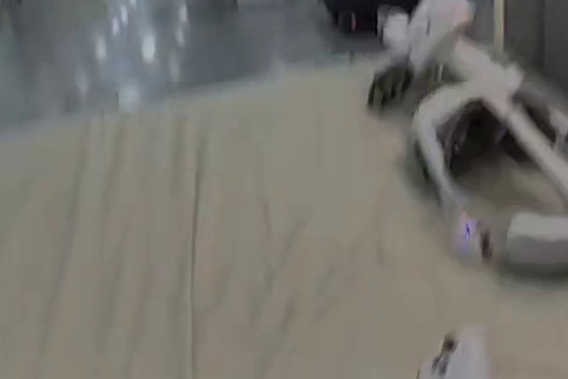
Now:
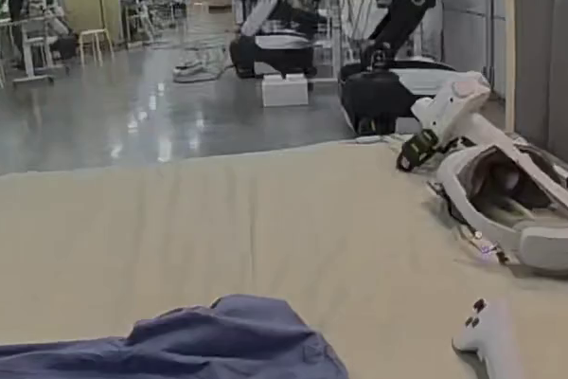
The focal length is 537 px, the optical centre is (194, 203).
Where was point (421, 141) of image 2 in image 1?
[396, 74]
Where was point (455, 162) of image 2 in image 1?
[433, 112]
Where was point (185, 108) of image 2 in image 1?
[166, 6]
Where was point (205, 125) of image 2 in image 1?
[188, 21]
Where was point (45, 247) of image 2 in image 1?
out of view
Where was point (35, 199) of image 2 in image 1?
out of view
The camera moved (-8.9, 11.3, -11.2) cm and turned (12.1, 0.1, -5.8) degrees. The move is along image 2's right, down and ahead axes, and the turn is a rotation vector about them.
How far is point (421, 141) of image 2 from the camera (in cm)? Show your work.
Same point in image 1: (396, 74)
Lens distortion: too large to triangulate
Depth ≈ 90.6 cm
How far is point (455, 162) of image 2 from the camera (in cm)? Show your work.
Same point in image 1: (433, 112)
Lens distortion: too large to triangulate
Depth ≈ 73.6 cm
